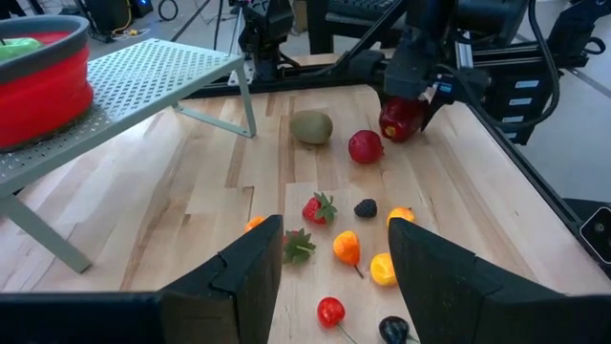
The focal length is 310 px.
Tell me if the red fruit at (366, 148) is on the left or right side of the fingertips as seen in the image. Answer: right
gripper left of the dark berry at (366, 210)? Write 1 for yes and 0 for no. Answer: 1
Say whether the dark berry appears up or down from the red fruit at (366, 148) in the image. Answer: down
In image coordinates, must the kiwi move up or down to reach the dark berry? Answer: down
